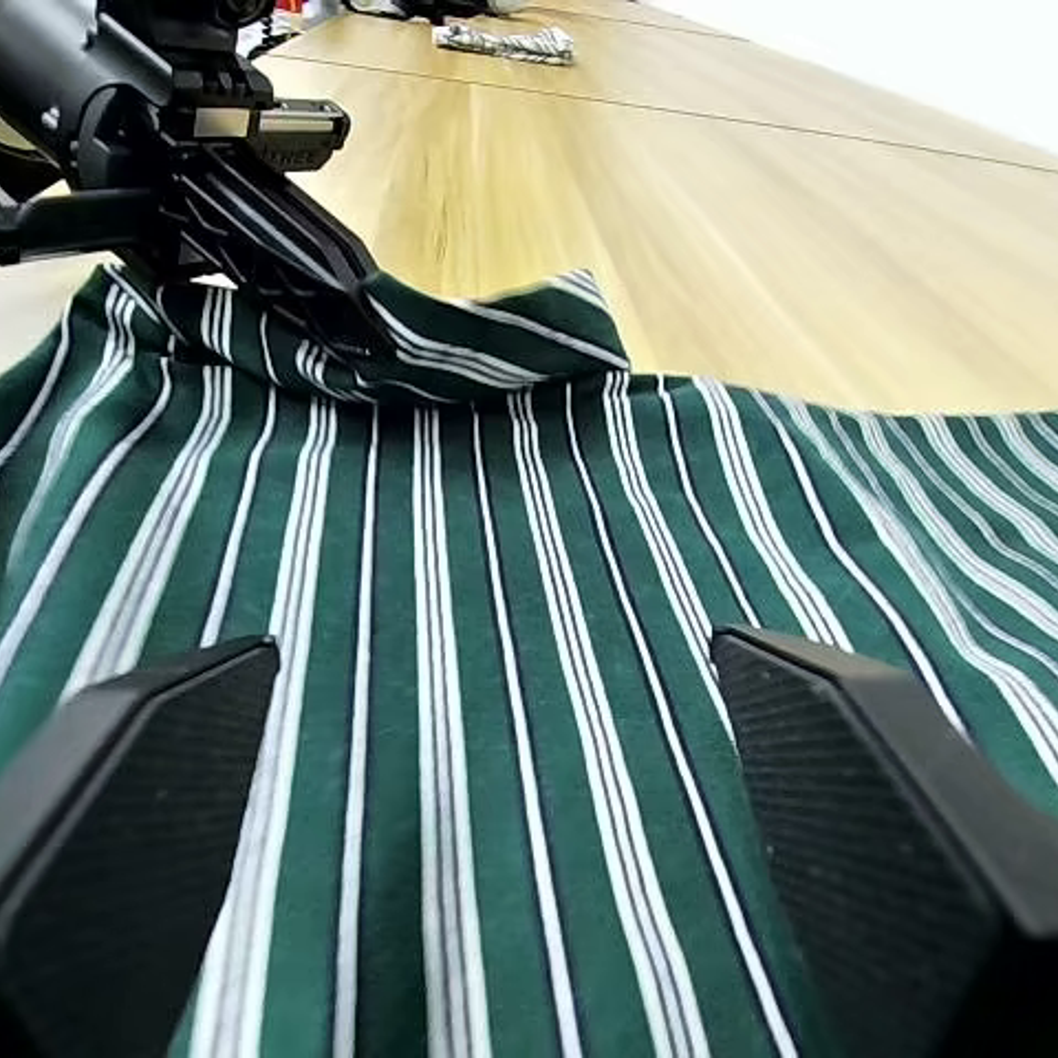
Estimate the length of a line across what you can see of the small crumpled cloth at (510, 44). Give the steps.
Physical span ≈ 15.5 cm
Edges: (435, 43), (573, 46)
Span in the image = √((573 - 435)² + (46 - 43)²) = 138 px
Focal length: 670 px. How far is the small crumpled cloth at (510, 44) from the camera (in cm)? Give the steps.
Distance = focal length × physical span / span in the image = 670 × 15.5 / 138 = 75.3 cm
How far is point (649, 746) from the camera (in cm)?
15.1
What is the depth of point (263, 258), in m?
0.201
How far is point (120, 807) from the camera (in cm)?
6.3
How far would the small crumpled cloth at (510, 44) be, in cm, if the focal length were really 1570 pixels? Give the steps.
Distance = focal length × physical span / span in the image = 1570 × 15.5 / 138 = 176.3 cm
